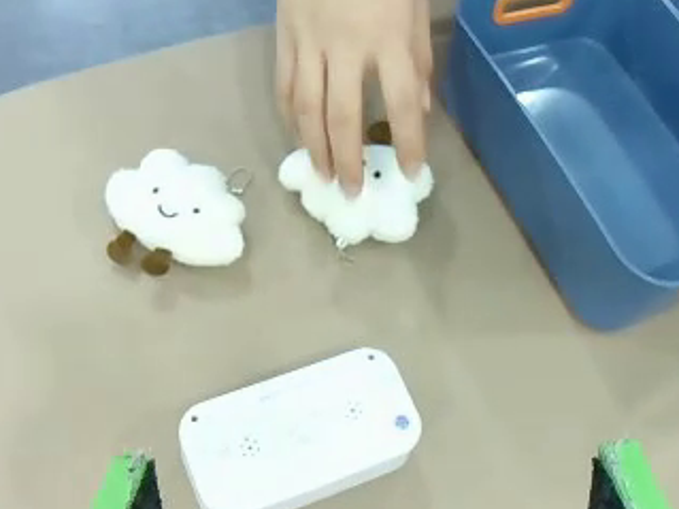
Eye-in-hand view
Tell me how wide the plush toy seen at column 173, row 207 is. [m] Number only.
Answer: 0.092
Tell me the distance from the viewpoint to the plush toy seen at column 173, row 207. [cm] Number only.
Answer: 49.6
